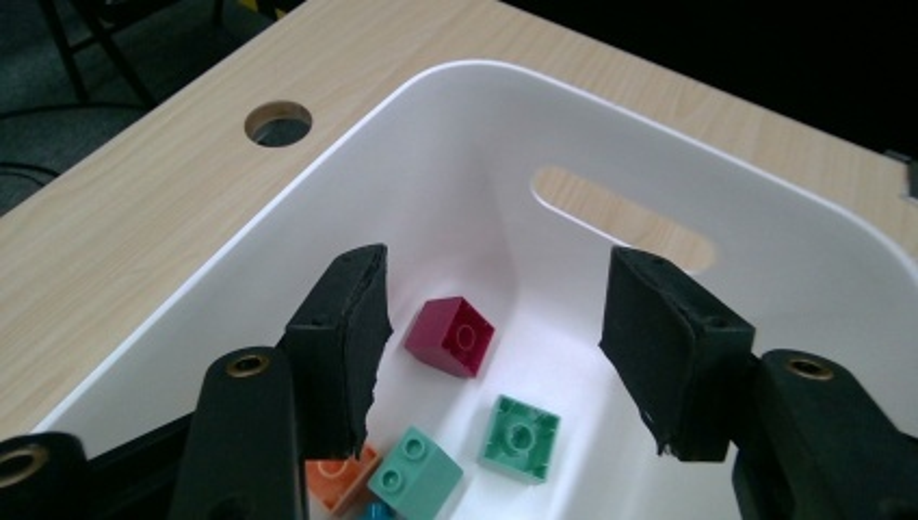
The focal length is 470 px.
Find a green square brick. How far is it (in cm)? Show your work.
Location: (518, 447)
Endpoints: (509, 473), (532, 405)
Size in the image = √((532 − 509)² + (473 − 405)²) = 72 px
Physical size ≈ 3.3 cm
Distance from the camera = focal length × physical size / size in the image = 470 × 3.3 / 72 = 21.5 cm
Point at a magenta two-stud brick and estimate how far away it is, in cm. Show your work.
Location: (447, 341)
Endpoints: (418, 318), (485, 349)
Size in the image = √((485 − 418)² + (349 − 318)²) = 74 px
Physical size ≈ 4.0 cm
Distance from the camera = focal length × physical size / size in the image = 470 × 4.0 / 74 = 25.4 cm
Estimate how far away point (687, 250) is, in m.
0.323
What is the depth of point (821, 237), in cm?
15.8
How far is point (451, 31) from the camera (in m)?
0.426
